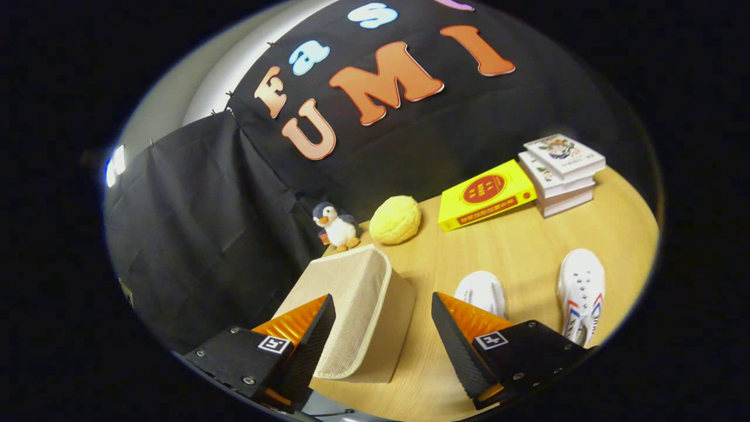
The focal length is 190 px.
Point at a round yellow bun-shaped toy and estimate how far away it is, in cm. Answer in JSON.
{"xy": [396, 217], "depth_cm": 52.9}
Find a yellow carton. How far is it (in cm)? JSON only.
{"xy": [495, 191], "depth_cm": 42.2}
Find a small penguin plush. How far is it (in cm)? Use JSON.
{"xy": [340, 224], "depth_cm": 72.7}
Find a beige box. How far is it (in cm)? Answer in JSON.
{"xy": [353, 274], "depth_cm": 28.2}
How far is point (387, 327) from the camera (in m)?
0.26
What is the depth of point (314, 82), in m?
0.59
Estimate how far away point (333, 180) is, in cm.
93.9
